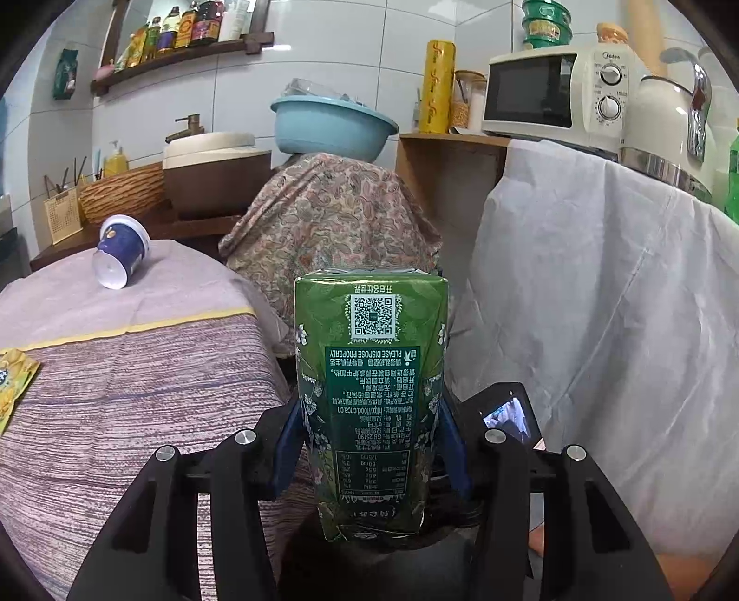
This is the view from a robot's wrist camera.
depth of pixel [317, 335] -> 0.084 m
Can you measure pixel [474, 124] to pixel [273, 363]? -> 0.810 m
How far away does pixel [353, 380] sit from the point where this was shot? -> 0.085 m
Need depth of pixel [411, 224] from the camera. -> 0.679 m
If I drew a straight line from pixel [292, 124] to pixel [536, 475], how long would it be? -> 0.739 m
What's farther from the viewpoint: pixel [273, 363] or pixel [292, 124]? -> pixel [292, 124]
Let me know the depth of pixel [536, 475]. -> 0.061 m
